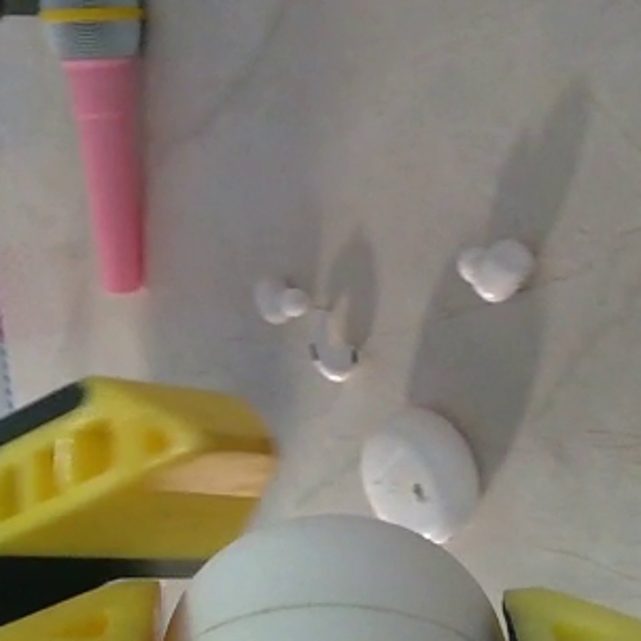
Should a person facing the camera turn left to look at the rounded bud?
Options: no | yes
yes
Is it true that the rounded bud is anywhere but the left half of the image?
Options: yes | no
yes
